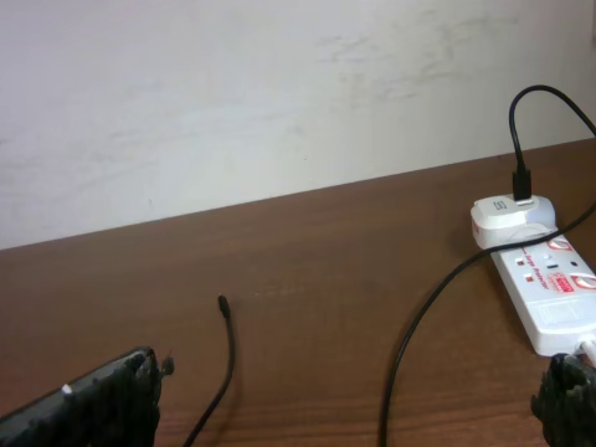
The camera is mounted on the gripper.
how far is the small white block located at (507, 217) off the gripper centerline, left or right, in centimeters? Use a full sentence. The left/right gap between the gripper fingers and the small white block located at (507, 217) measures 13.2 cm right.
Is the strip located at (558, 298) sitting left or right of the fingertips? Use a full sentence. Aligning the TCP with the strip located at (558, 298) requires a shift to the right.
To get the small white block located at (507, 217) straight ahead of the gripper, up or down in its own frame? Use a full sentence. In the gripper's frame, pointing straight at the small white block located at (507, 217) requires the gripper to move down.
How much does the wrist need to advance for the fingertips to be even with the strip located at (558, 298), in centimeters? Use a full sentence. Along where the gripper points, the separation between its tips and the strip located at (558, 298) is 17.8 cm.
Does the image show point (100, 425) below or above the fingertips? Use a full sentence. Point (100, 425) appears below the fingertips in the image.
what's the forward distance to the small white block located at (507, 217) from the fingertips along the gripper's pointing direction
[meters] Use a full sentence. Moving straight along its axis, the tool tip reaches the level of the small white block located at (507, 217) after 0.253 m.
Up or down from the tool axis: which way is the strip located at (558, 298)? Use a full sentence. In the gripper's own frame, the vertical direction toward the strip located at (558, 298) is down.
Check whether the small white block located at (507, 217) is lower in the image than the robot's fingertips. No.
